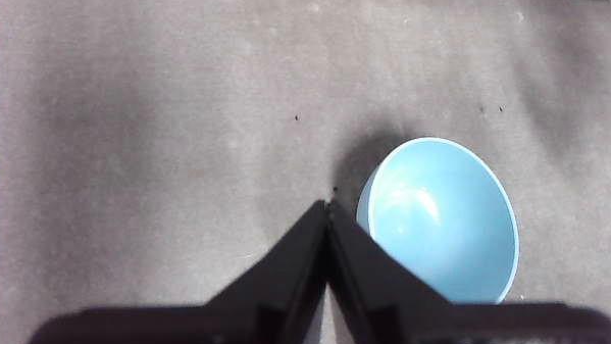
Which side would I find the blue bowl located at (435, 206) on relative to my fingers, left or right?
Right.

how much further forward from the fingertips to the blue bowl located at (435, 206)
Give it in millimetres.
209 millimetres more.

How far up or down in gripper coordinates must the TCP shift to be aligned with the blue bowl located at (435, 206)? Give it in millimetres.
It's 117 millimetres down.

